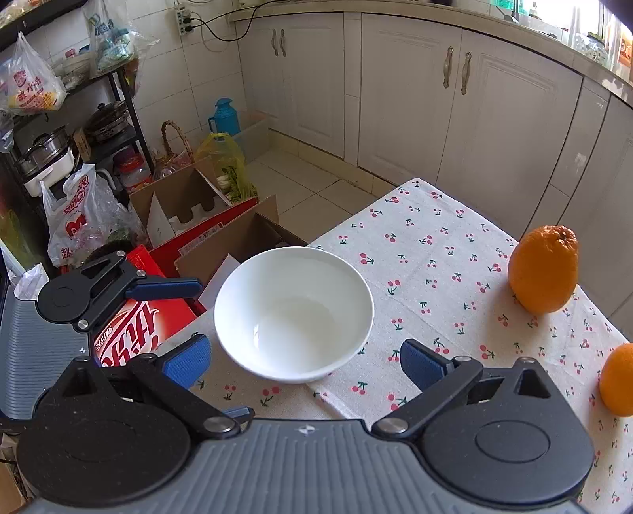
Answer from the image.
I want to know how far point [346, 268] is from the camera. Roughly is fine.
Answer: About 228 mm.
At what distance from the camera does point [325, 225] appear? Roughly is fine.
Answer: About 1187 mm.
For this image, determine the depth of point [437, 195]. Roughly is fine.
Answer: About 360 mm.
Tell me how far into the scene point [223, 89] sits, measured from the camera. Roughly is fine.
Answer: About 1411 mm.
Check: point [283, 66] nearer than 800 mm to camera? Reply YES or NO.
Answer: NO.
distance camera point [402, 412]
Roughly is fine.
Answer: About 61 mm.
